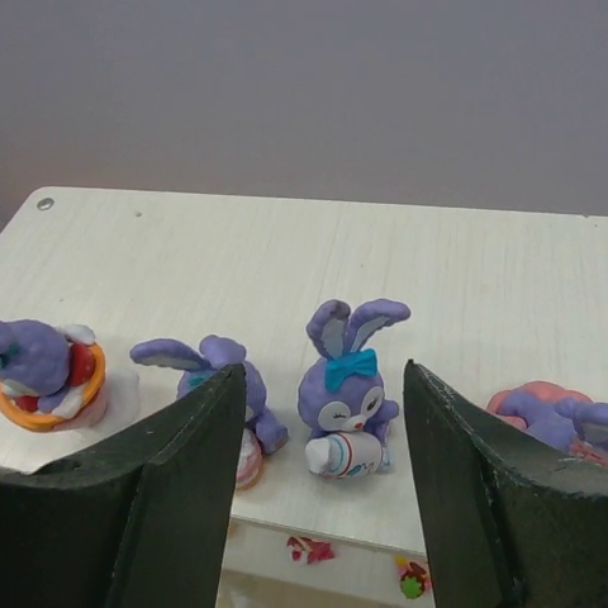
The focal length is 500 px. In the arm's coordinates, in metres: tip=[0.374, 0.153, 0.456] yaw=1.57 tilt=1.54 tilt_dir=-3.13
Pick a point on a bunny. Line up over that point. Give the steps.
Bunny: pixel (340, 392)
Spot straight below the gripper: (343, 447)
Gap right in the image ≈ 0.001 m
Gap up in the image ≈ 0.014 m
Image right, in the arm's axes = (cos(yaw), sin(yaw)) = (cos(1.57), sin(1.57)) = (0.001, 1.000)
Image up, in the arm's axes = (-sin(yaw), cos(yaw)) = (-1.000, 0.001)
Move = gap right · image right + gap up · image up = 0.001 · (0.001, 1.000) + 0.014 · (-1.000, 0.001) = (-0.014, 0.001) m
New position = tip + move = (0.374, 0.153) + (-0.014, 0.001) = (0.360, 0.154) m
Length of the move = √((-0.014)² + 0.001²) = 0.014 m
Lined up already (within 0.02 m)? 0.014 < 0.02, so yes
